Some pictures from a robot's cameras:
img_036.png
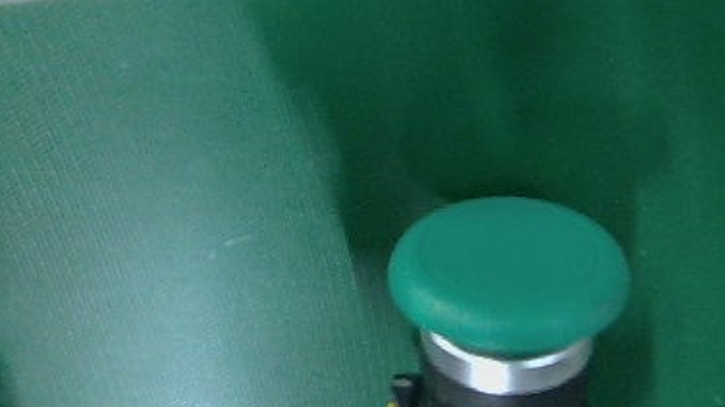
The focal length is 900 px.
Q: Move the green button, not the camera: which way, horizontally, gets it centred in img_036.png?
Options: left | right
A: left
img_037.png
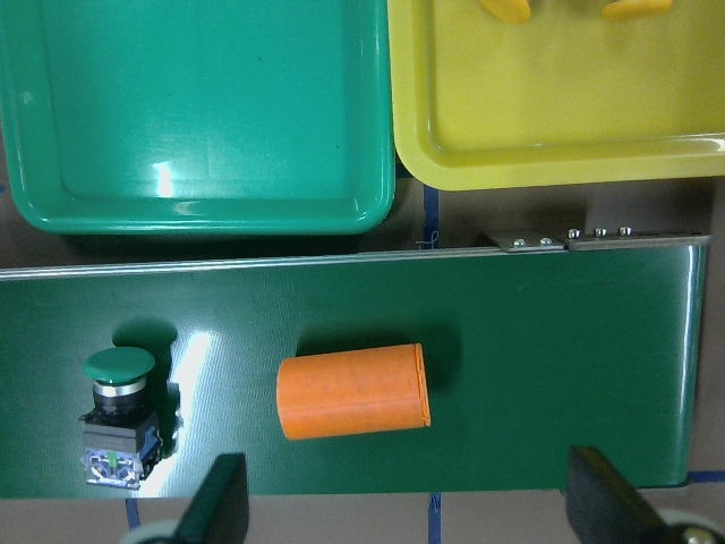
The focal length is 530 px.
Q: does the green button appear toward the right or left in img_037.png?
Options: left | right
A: left
